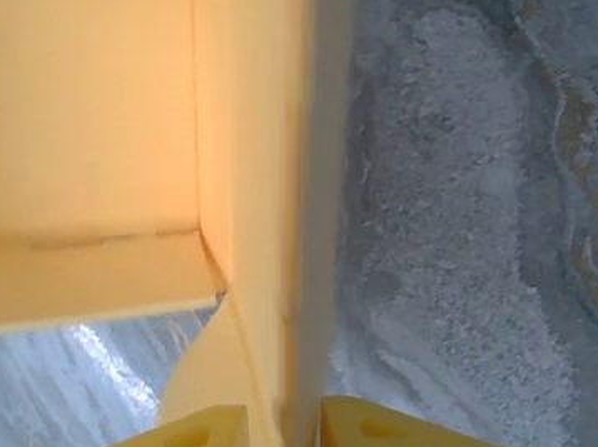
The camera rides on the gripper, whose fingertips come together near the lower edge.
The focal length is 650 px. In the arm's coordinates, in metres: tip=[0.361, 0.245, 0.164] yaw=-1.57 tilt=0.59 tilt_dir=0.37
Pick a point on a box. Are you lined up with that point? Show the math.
Box: pixel (42, 65)
Where the gripper would land: (378, 319)
Error right in the picture ~ -0.092 m
Error up in the picture ~ 0.084 m
Picture right, in the arm's axes = (cos(yaw), sin(yaw)) = (cos(-1.57), sin(-1.57)) = (0.001, -1.000)
Picture up, in the arm's axes = (-sin(yaw), cos(yaw)) = (1.000, 0.001)
Move = error right * picture right + error up * picture up = -0.092 * (0.001, -1.000) + 0.084 * (1.000, 0.001) = (0.084, 0.092) m
Target = tip + move = (0.361, 0.245) + (0.084, 0.092) = (0.445, 0.337) m
Distance to move = sqrt(0.084**2 + 0.092**2) = 0.125 m
Lined up (within 0.02 m)? 0.125 >= 0.02, so no
